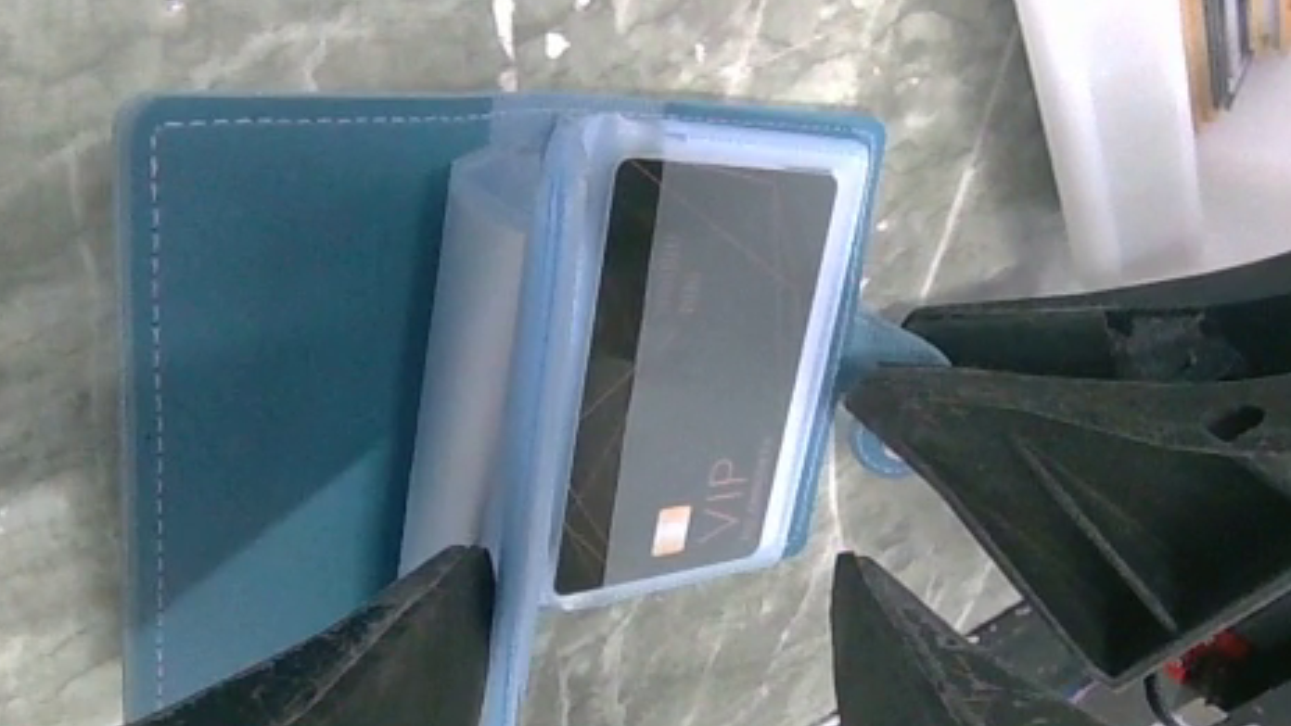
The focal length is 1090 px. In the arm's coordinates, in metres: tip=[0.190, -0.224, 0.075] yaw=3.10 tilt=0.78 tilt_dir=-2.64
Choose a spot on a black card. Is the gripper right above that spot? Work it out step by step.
Black card: at (702, 413)
Spot straight below the gripper: (547, 462)
Offset right in the picture ≈ 0.044 m
Offset up in the picture ≈ -0.011 m (measured in the arm's xy plane; from this camera angle, the point appears above the landing spot)
Picture right, in the arm's axes = (cos(yaw), sin(yaw)) = (cos(3.10), sin(3.10)) = (-0.999, 0.042)
Picture up, in the arm's axes = (-sin(yaw), cos(yaw)) = (-0.042, -0.999)
Move = offset right × picture right + offset up × picture up = 0.044 × (-0.999, 0.042) + (-0.011) × (-0.042, -0.999) = (-0.043, 0.013) m
New position = tip + move = (0.190, -0.224) + (-0.043, 0.013) = (0.147, -0.211) m
Length of the move = √((-0.043)² + 0.013²) = 0.045 m
Lined up (within 0.02 m)? 0.045 ≥ 0.02, so no
